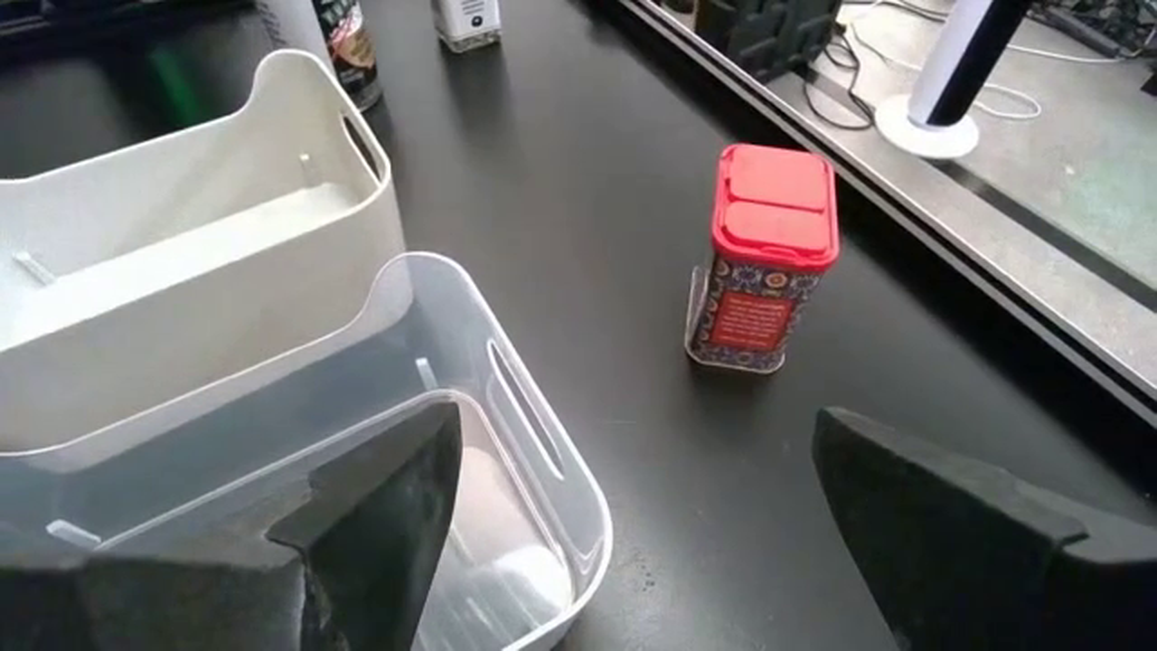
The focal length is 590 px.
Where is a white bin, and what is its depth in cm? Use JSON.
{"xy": [206, 237], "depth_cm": 32.8}
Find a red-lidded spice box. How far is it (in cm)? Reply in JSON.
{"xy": [772, 219], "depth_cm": 22.4}
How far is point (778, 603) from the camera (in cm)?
21.8
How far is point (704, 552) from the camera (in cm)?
23.0
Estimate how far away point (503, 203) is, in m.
0.353
